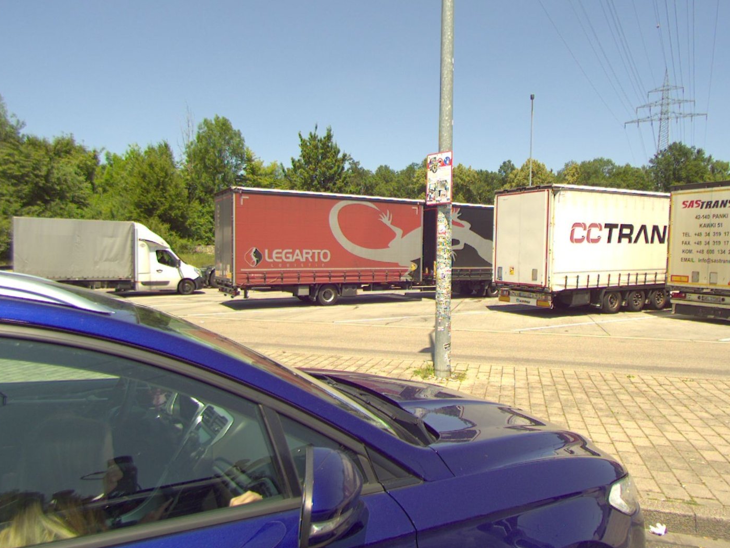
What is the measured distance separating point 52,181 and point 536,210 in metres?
35.1

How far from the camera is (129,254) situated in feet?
73.4

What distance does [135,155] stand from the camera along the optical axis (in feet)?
125

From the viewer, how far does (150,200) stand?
1464 inches

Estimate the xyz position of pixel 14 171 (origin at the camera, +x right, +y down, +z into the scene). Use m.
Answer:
(-24.64, -6.92, 36.92)

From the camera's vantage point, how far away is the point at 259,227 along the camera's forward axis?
17.8 m

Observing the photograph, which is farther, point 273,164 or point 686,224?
point 273,164

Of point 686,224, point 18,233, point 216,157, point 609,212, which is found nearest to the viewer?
point 686,224

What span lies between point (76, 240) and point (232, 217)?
27.7ft

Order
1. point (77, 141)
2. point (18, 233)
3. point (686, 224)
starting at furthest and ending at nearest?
1. point (77, 141)
2. point (18, 233)
3. point (686, 224)

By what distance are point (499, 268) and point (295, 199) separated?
24.6 ft

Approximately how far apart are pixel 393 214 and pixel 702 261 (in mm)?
10560

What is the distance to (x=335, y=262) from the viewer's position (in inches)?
760

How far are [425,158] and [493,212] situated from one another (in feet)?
38.1

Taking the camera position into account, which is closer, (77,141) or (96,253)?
(96,253)

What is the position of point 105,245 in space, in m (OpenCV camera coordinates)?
(-10.90, -1.13, 21.93)

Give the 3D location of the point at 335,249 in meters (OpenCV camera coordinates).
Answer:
(-1.08, -0.87, 19.25)

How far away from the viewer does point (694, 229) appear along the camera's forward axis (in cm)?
1540

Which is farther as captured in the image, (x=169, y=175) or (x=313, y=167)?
(x=313, y=167)

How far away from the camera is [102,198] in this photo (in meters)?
40.9

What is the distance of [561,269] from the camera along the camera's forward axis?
1607 cm

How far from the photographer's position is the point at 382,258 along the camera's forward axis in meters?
20.3

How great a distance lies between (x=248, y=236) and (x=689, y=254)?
1403cm
